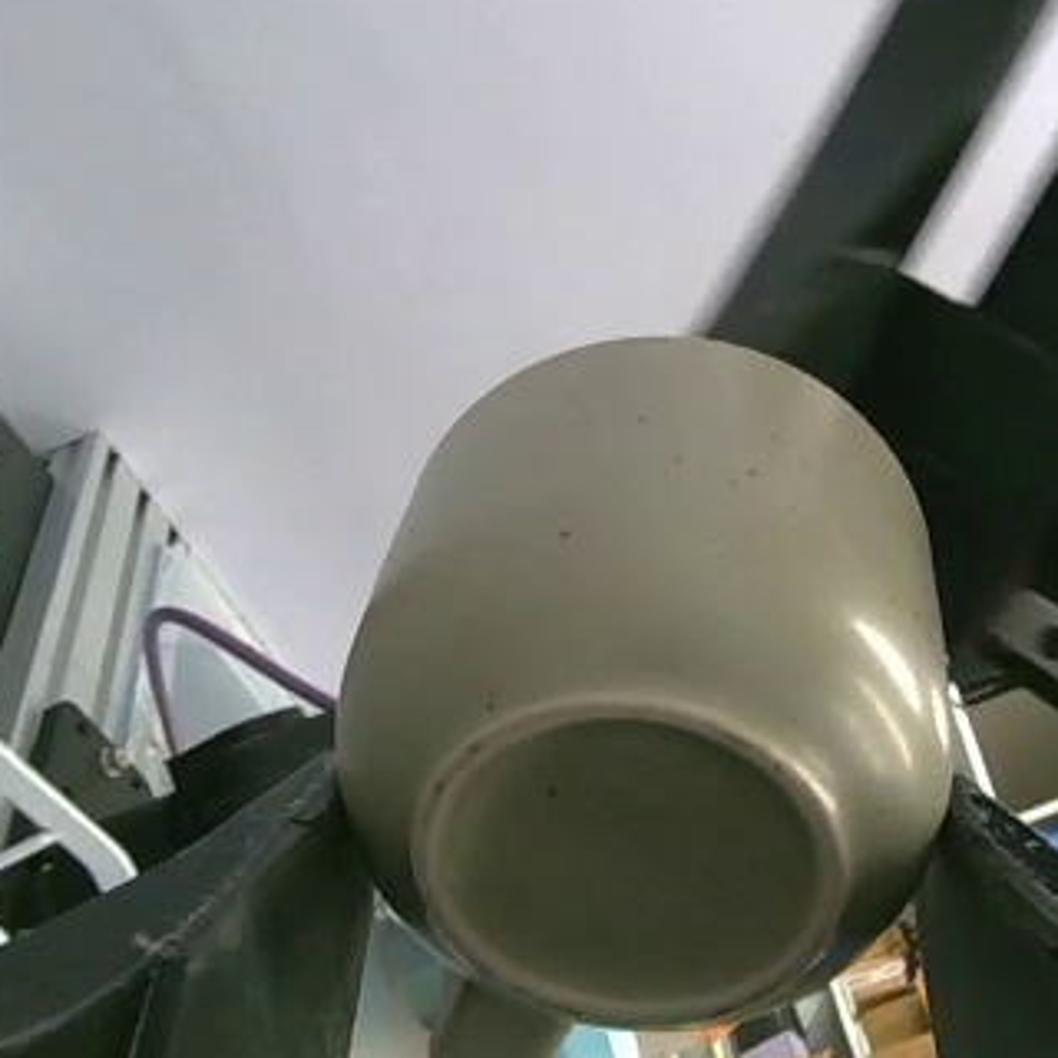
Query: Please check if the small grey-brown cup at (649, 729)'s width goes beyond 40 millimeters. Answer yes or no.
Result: yes
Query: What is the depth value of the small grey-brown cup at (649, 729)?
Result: That's 109 millimeters.
